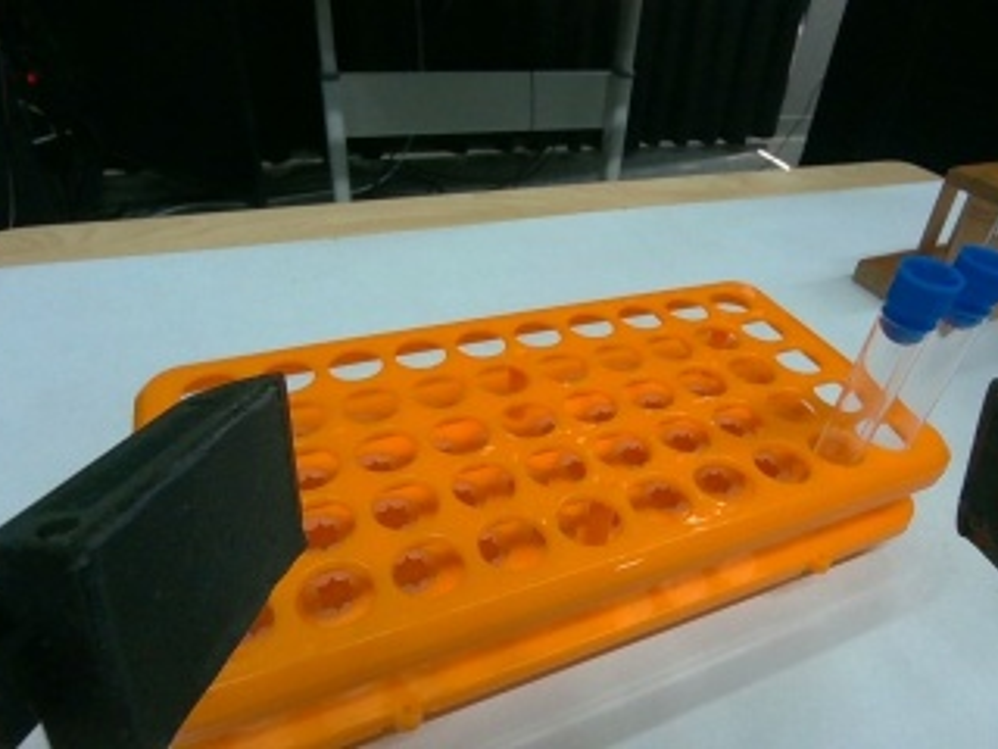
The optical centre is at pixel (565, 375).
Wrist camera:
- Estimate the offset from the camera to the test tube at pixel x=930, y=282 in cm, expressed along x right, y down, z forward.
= (9.5, -2.4, 17.4)
